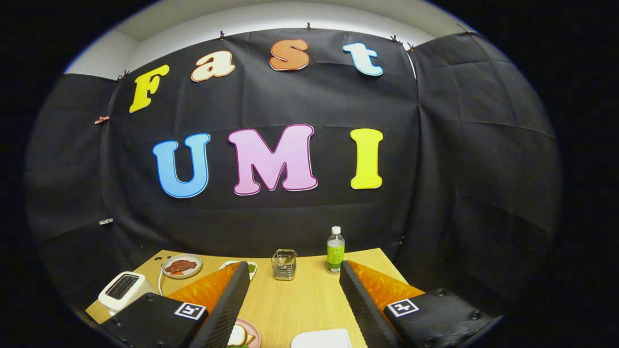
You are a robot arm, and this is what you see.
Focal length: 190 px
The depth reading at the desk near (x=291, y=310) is 402 mm.
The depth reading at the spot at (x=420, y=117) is 919 mm.
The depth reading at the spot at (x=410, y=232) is 950 mm.
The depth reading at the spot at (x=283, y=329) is 314 mm.
